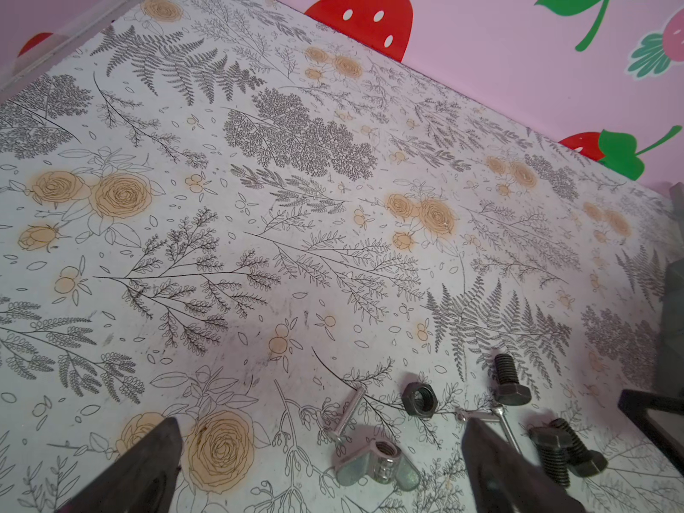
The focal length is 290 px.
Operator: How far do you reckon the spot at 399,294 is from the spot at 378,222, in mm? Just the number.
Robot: 69
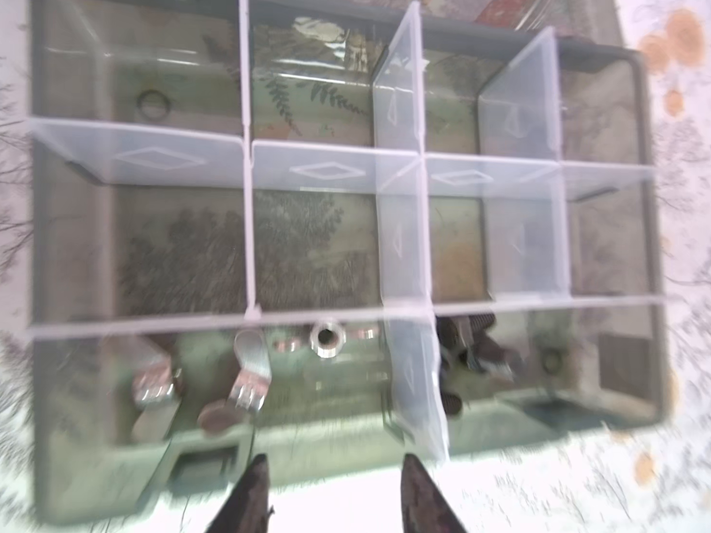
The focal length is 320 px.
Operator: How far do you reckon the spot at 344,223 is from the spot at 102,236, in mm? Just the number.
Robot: 123
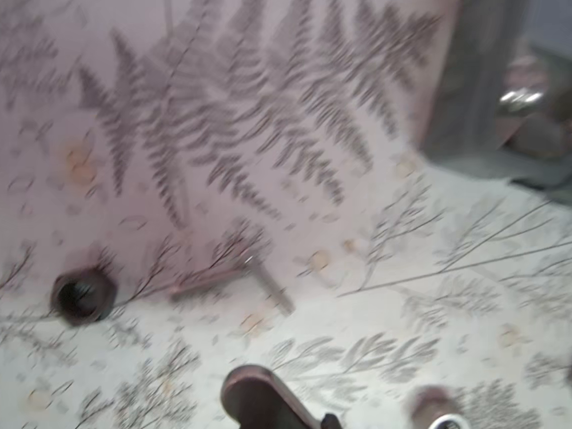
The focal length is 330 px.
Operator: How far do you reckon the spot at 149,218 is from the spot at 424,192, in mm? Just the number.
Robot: 125
